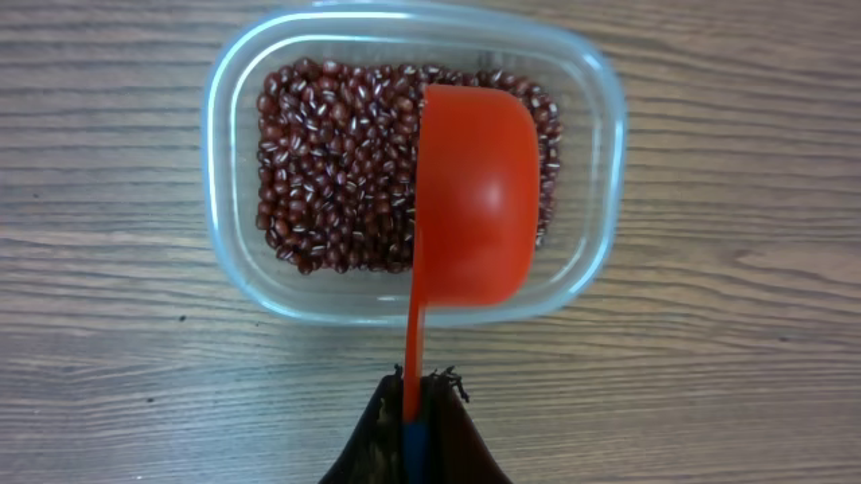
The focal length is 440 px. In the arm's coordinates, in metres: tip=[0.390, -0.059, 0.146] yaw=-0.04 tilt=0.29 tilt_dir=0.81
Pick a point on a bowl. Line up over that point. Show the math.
Bowl: pixel (342, 24)
Going straight down, the gripper lands at: (381, 263)
Offset right in the image ≈ -0.015 m
Offset up in the image ≈ 0.095 m
Image right, in the arm's axes = (cos(yaw), sin(yaw)) = (cos(-0.04), sin(-0.04)) = (0.999, -0.040)
Image up, in the arm's axes = (-sin(yaw), cos(yaw)) = (0.040, 0.999)
Move = offset right · image right + offset up · image up = -0.015 · (0.999, -0.040) + 0.095 · (0.040, 0.999) = (-0.011, 0.096) m
Goal = tip + move = (0.390, -0.059) + (-0.011, 0.096) = (0.379, 0.037) m
Distance to move = √((-0.011)² + 0.096²) = 0.097 m
Lined up to begin with (within 0.02 m)? 0.097 ≥ 0.02, so no
